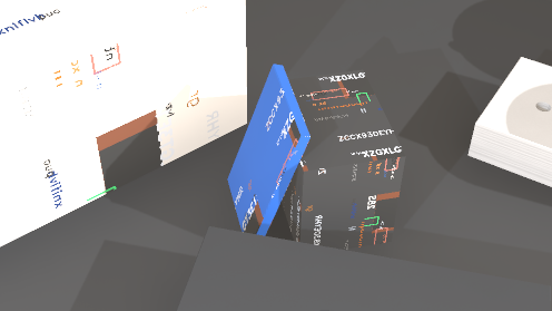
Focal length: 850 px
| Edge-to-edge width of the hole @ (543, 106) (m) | 0.009 |
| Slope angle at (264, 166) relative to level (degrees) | 71 |
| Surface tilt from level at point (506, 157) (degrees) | 90 |
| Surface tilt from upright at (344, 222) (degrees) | 0 |
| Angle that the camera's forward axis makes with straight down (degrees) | 48 |
